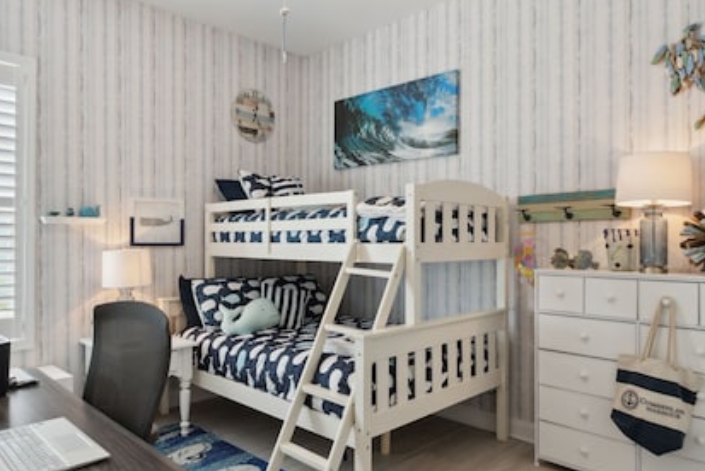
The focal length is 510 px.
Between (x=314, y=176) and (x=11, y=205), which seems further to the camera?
(x=314, y=176)

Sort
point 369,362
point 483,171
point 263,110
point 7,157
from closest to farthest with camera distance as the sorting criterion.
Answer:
point 369,362, point 7,157, point 483,171, point 263,110

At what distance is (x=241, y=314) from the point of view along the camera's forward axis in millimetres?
3164

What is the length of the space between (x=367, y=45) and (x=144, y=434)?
335 cm

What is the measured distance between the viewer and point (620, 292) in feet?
8.26

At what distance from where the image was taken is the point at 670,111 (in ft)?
8.75

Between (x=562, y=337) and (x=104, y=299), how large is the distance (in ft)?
8.77

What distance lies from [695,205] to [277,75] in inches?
119

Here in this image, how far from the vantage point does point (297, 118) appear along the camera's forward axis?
435 centimetres

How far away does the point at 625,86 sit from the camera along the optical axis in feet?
9.19

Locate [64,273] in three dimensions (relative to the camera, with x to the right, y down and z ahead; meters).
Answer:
(-1.75, 0.23, 2.94)

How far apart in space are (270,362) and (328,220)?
0.85 meters

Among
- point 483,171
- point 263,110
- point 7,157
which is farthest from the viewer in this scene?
point 263,110

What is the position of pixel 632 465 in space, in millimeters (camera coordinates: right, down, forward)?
(1265, 1049, 2456)

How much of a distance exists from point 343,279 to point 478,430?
1.45 metres

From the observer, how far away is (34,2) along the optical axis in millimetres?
2826

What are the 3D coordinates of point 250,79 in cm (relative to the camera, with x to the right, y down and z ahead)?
(-82, -124, 399)

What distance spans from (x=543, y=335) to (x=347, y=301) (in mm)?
1640

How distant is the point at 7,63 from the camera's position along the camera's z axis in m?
2.70

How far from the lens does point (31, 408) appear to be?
1385 millimetres

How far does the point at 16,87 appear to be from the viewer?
2747 mm

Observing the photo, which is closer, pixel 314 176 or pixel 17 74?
pixel 17 74

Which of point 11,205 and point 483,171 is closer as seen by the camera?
point 11,205
